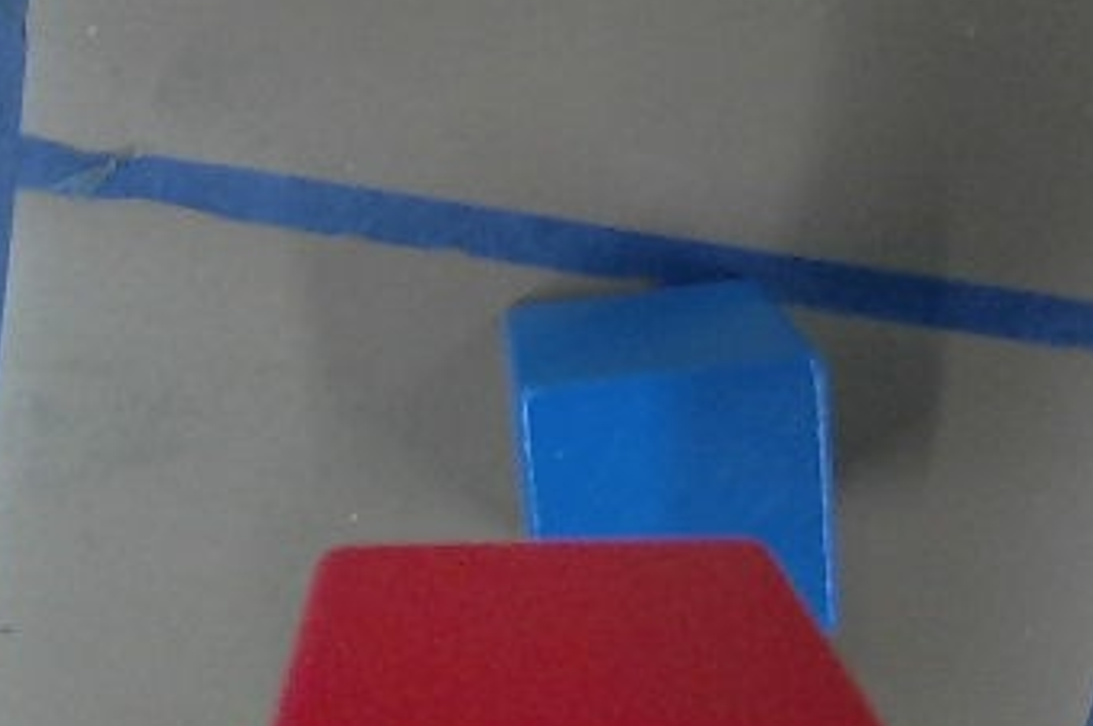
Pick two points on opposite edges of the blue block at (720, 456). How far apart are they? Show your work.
Real span ≈ 4.8 cm
Opposite edges: (523, 469), (827, 450)
Span in pixels = √((827 − 523)² + (469 − 450)²) = 305 px
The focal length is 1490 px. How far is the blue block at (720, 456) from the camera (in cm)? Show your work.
Depth = focal length × real span / span in pixels = 1490 × 4.8 / 305 = 23.4 cm
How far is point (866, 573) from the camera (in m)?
0.30
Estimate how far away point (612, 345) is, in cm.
25.1
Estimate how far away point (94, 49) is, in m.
0.27
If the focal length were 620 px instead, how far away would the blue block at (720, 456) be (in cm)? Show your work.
Depth = focal length × real span / span in pixels = 620 × 4.8 / 305 = 9.8 cm
